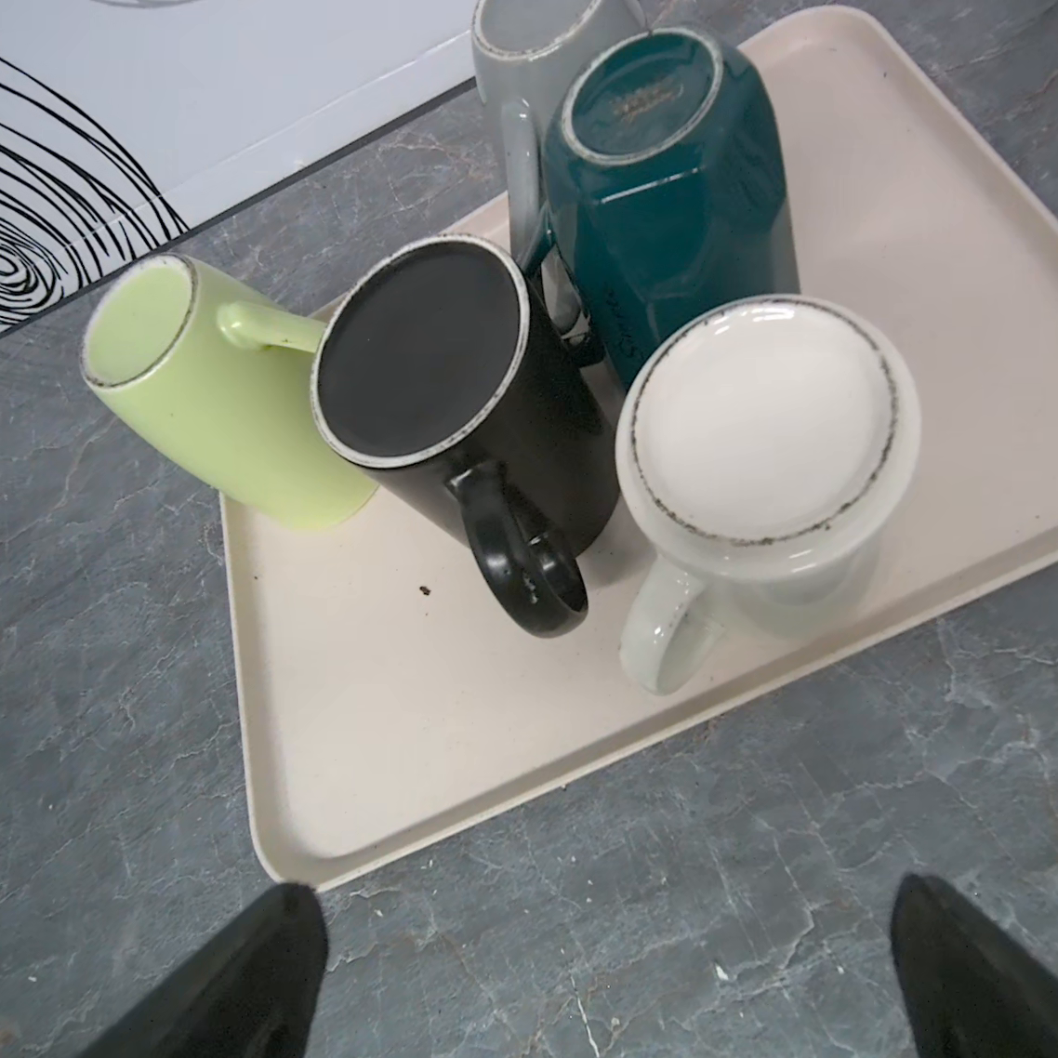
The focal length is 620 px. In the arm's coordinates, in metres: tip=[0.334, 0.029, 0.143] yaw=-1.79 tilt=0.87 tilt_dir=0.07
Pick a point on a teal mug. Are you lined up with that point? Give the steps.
Teal mug: pixel (665, 168)
Going straight down, the gripper lands at: (733, 855)
Gap right in the picture ≈ 0.009 m, after correcting for the viewing angle (in raw pixels, the point is left of the landing spot)
Gap up in the picture ≈ 0.163 m
Picture right, in the arm's axes = (cos(yaw), sin(yaw)) = (cos(-1.79), sin(-1.79)) = (-0.217, -0.976)
Picture up, in the arm's axes = (-sin(yaw), cos(yaw)) = (0.976, -0.217)
Move = gap right * picture right + gap up * picture up = 0.009 * (-0.217, -0.976) + 0.163 * (0.976, -0.217) = (0.157, -0.044) m
New position = tip + move = (0.334, 0.029) + (0.157, -0.044) = (0.491, -0.015) m
Length of the move = sqrt(0.157^2 + (-0.044)^2) = 0.163 m
Lined up (within 0.02 m)? 0.163 >= 0.02, so no
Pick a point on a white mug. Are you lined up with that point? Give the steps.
White mug: pixel (770, 424)
Going straight down, the gripper lands at: (733, 855)
Gap right in the picture ≈ 0.028 m
Gap up in the picture ≈ 0.104 m
Picture right, in the arm's axes = (cos(yaw), sin(yaw)) = (cos(-1.79), sin(-1.79)) = (-0.217, -0.976)
Picture up, in the arm's axes = (-sin(yaw), cos(yaw)) = (0.976, -0.217)
Move = gap right * picture right + gap up * picture up = 0.028 * (-0.217, -0.976) + 0.104 * (0.976, -0.217) = (0.095, -0.050) m
New position = tip + move = (0.334, 0.029) + (0.095, -0.050) = (0.429, -0.021) m
Length of the move = sqrt(0.095^2 + (-0.050)^2) = 0.107 m
Lined up (within 0.02 m)? 0.107 >= 0.02, so no
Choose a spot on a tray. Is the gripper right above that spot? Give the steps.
Tray: pixel (416, 714)
Going straight down, the gripper lands at: (733, 855)
Gap right in the picture ≈ -0.130 m
Gap up in the picture ≈ 0.049 m
Picture right, in the arm's axes = (cos(yaw), sin(yaw)) = (cos(-1.79), sin(-1.79)) = (-0.217, -0.976)
Picture up, in the arm's axes = (-sin(yaw), cos(yaw)) = (0.976, -0.217)
Move = gap right * picture right + gap up * picture up = -0.130 * (-0.217, -0.976) + 0.049 * (0.976, -0.217) = (0.076, 0.116) m
New position = tip + move = (0.334, 0.029) + (0.076, 0.116) = (0.410, 0.145) m
Length of the move = sqrt(0.076^2 + 0.116^2) = 0.139 m
Lined up (within 0.02 m)? 0.139 >= 0.02, so no
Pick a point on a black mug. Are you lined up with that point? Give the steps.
Black mug: pixel (448, 389)
Going straight down, the gripper lands at: (733, 855)
Gap right in the picture ≈ -0.063 m
Gap up in the picture ≈ 0.123 m
Picture right, in the arm's axes = (cos(yaw), sin(yaw)) = (cos(-1.79), sin(-1.79)) = (-0.217, -0.976)
Picture up, in the arm's axes = (-sin(yaw), cos(yaw)) = (0.976, -0.217)
Move = gap right * picture right + gap up * picture up = -0.063 * (-0.217, -0.976) + 0.123 * (0.976, -0.217) = (0.134, 0.035) m
New position = tip + move = (0.334, 0.029) + (0.134, 0.035) = (0.468, 0.064) m
Length of the move = sqrt(0.134^2 + 0.035^2) = 0.138 m
Lined up (within 0.02 m)? 0.138 >= 0.02, so no
